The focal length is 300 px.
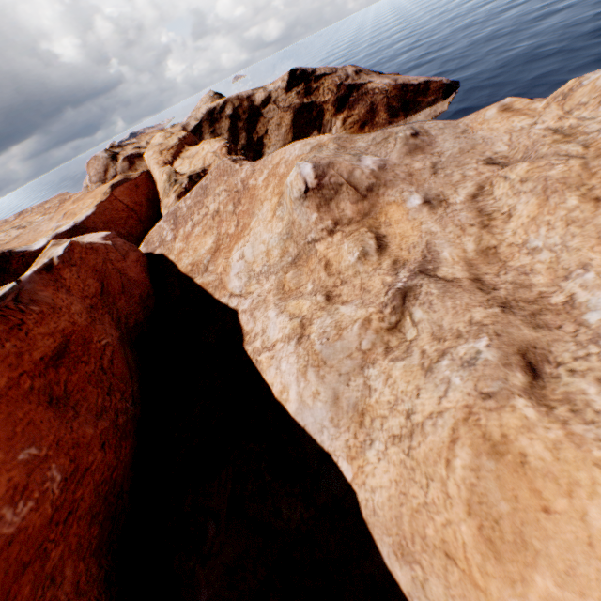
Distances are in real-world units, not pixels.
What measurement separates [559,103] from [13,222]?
69.6 meters

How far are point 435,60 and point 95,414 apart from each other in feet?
236

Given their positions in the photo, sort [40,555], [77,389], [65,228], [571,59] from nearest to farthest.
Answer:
[40,555]
[77,389]
[65,228]
[571,59]

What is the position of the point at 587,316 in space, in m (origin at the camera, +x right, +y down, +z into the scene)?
(7.25, 0.42, 7.59)

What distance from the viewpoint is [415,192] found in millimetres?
12773

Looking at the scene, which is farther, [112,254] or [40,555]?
[112,254]

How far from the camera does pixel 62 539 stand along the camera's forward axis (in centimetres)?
755

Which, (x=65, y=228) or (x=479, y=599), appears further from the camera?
(x=65, y=228)

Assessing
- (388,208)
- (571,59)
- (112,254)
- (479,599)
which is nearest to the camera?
(479,599)

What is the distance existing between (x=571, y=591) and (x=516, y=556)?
82 cm

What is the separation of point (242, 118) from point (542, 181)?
40.5 m

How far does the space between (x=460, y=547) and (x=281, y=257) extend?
12.3 m

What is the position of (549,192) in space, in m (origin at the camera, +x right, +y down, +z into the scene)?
(8.12, -3.53, 9.78)

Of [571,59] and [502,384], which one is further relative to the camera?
[571,59]

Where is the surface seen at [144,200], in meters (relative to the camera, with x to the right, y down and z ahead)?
(-16.31, -10.43, 31.34)

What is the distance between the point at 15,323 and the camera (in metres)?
8.55

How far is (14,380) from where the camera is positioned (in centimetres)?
780

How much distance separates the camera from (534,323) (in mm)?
8117

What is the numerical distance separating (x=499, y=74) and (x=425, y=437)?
48922 mm

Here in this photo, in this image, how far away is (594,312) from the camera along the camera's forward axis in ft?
24.7

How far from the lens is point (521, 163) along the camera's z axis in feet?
36.0

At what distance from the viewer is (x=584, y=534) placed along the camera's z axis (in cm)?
544

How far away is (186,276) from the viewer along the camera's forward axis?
1906cm
